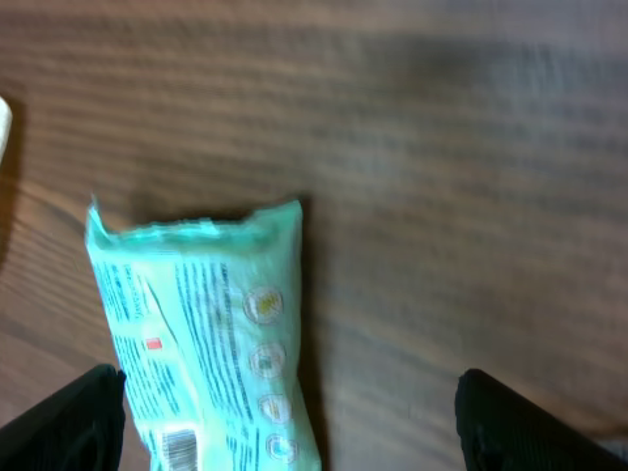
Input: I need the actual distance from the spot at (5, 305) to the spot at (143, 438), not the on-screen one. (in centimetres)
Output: 10.3 centimetres
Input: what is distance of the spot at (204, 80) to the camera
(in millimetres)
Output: 149 millimetres
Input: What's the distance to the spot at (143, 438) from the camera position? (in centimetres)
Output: 16.4 centimetres
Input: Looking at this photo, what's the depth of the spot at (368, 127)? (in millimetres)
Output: 138 millimetres
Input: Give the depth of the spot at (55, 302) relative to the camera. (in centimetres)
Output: 19.2 centimetres
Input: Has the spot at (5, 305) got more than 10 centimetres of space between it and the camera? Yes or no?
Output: yes
